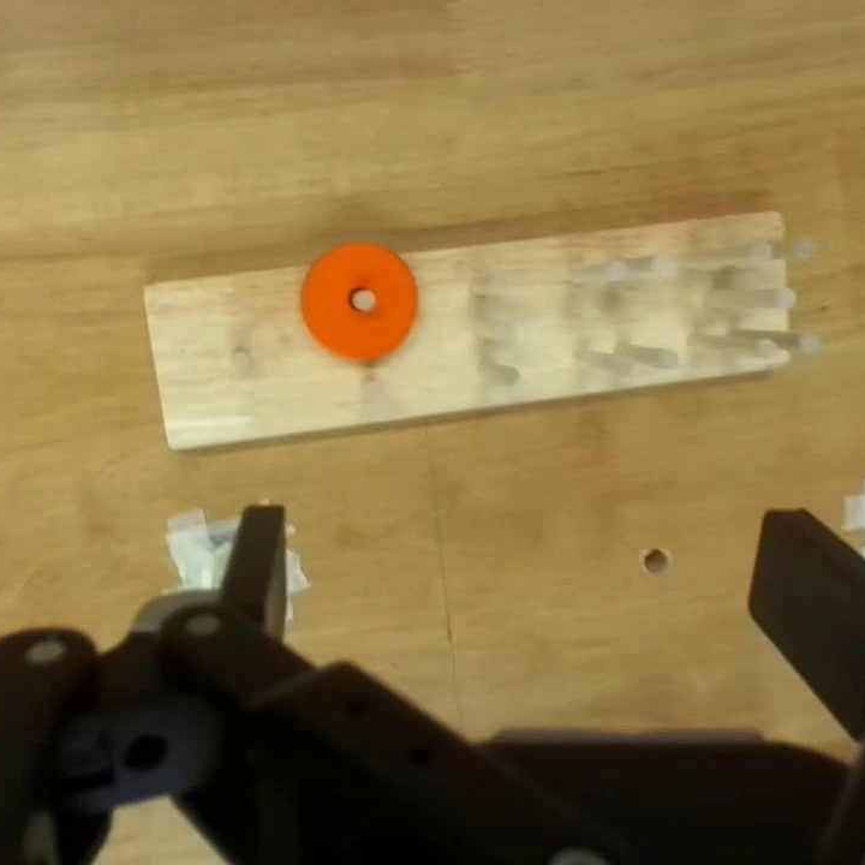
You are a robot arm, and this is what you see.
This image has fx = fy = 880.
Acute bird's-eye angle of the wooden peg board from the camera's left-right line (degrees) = 6
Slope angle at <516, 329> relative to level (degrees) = 1
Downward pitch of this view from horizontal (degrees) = 76
